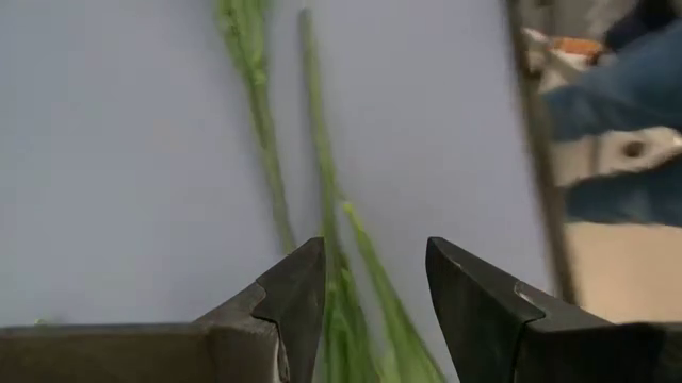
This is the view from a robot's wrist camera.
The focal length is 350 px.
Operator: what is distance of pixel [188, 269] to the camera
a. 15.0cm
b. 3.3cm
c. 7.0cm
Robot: a
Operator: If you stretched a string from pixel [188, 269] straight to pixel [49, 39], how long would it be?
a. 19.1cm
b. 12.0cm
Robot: b
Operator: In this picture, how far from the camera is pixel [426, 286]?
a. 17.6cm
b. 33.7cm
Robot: a
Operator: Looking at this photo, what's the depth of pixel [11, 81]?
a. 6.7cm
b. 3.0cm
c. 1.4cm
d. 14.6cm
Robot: d
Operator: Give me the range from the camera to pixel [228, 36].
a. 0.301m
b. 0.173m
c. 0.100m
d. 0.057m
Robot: b
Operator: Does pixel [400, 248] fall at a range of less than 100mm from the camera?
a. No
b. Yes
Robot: a
